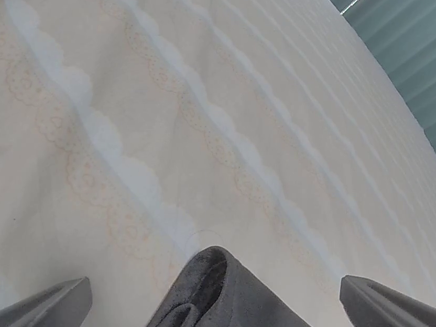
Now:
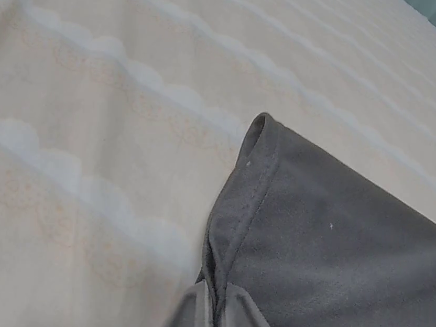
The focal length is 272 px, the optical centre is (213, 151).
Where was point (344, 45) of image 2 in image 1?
[341, 150]
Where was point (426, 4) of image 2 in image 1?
[427, 115]
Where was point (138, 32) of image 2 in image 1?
[119, 74]
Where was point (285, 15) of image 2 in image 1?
[293, 100]
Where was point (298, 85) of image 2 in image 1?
[279, 193]
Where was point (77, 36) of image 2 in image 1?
[46, 55]
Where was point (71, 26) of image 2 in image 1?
[45, 39]
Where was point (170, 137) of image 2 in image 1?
[100, 232]
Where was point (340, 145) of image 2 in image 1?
[299, 279]
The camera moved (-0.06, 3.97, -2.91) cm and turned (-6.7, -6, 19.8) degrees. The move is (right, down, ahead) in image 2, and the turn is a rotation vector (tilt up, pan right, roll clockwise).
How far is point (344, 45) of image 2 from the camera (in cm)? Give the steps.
Match in image 1: (341, 150)
Lens distortion: too large to triangulate
Depth: about 28.8 cm
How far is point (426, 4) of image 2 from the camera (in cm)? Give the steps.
Match in image 1: (427, 115)
Lens distortion: too large to triangulate
Depth: about 100.1 cm
